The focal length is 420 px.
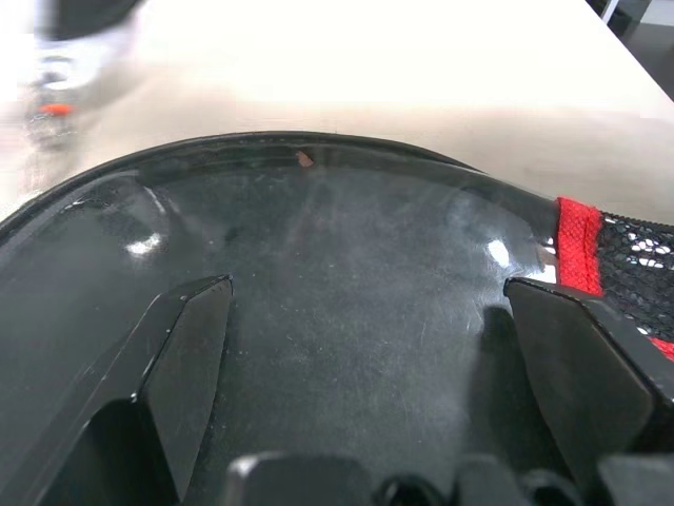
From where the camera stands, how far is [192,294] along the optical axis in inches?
3.22

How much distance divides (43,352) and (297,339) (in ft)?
0.206

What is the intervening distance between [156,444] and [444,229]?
0.099 meters

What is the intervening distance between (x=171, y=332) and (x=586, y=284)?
0.337 feet

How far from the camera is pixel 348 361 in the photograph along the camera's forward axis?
10.1 centimetres

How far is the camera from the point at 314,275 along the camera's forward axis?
0.118 metres

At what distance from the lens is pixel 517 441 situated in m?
0.086

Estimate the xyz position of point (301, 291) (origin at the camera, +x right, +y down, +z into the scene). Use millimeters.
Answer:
(-10, 10, 115)

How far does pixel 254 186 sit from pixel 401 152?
0.184 ft

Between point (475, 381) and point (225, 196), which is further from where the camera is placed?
point (225, 196)

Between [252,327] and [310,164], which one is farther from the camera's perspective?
[310,164]

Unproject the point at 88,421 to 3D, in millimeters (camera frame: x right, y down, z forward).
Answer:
(-33, 22, 54)

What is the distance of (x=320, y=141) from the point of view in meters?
0.160

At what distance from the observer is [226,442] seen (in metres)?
0.087

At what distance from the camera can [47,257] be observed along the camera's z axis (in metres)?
0.122

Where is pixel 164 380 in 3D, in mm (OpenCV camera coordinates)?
(-27, 19, 64)

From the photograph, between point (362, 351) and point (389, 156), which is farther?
point (389, 156)

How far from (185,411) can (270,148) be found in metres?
0.109

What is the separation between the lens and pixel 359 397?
0.095 m

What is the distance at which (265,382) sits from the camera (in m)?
0.096

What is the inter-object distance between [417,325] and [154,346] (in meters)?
0.065
